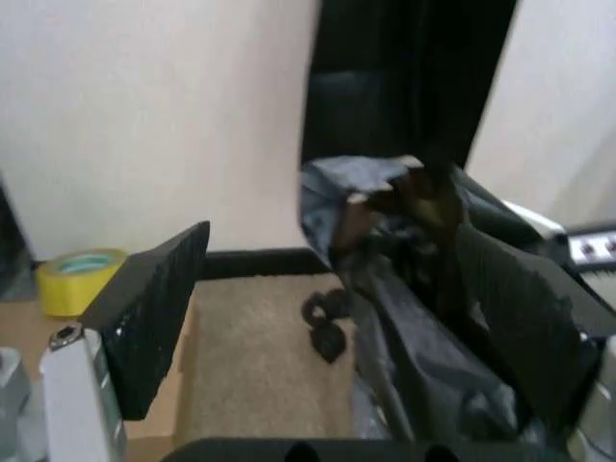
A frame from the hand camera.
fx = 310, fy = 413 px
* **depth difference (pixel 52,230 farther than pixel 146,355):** 448 mm
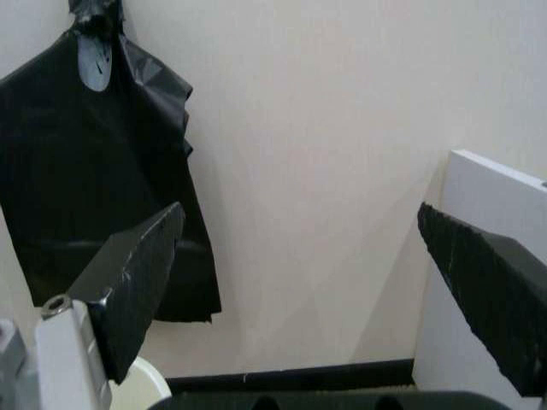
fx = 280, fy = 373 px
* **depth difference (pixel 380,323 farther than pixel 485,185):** 178 mm
